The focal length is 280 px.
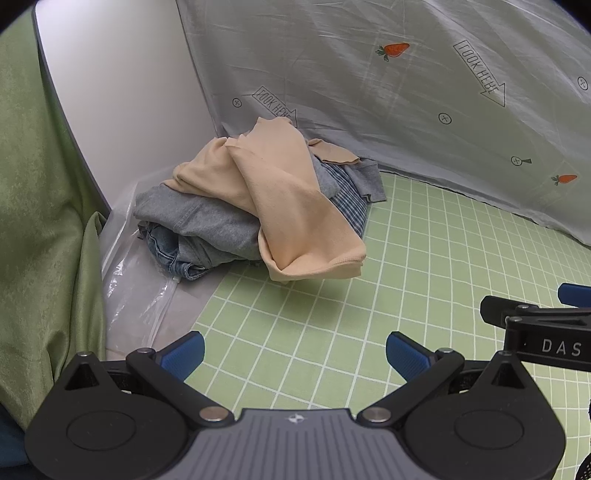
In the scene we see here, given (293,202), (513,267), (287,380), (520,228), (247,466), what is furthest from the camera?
(520,228)

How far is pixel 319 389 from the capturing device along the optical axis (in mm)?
282

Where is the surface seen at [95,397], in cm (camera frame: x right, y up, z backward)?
(-5.3, -3.5, -5.3)

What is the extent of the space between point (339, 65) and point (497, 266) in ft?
1.65

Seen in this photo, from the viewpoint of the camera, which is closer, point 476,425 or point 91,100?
point 476,425

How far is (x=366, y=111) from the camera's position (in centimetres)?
52.4

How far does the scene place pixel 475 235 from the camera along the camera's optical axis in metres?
0.44

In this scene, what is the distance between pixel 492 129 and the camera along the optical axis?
0.40 metres

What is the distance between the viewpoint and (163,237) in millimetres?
384

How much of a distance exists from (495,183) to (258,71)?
61.7 cm

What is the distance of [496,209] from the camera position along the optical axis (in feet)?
1.65

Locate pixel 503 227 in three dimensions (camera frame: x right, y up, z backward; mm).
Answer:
(444, 87, -459)

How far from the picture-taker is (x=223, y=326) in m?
0.34

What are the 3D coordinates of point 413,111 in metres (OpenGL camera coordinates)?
(0.251, 0.332, -0.475)

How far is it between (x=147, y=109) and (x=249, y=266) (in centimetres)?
41.7

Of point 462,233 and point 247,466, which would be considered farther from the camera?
point 462,233

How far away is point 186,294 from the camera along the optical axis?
376mm

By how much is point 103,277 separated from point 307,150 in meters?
0.38

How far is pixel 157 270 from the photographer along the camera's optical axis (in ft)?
1.32

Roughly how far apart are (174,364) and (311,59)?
0.62m

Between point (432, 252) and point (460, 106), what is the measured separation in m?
0.32

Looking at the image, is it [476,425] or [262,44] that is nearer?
[476,425]

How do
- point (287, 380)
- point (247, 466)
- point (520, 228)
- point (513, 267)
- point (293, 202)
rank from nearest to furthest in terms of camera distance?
point (247, 466) → point (287, 380) → point (293, 202) → point (513, 267) → point (520, 228)
